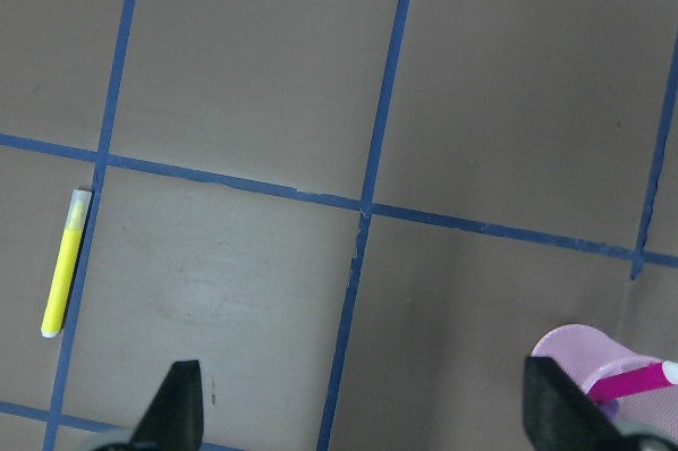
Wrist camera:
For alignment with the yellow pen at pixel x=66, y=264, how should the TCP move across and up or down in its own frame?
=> 23.6 centimeters to the left, 5.0 centimeters down
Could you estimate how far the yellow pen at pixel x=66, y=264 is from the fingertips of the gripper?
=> 38.1 centimeters
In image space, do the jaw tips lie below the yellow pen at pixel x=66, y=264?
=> yes
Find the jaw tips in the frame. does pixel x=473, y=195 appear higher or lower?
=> higher
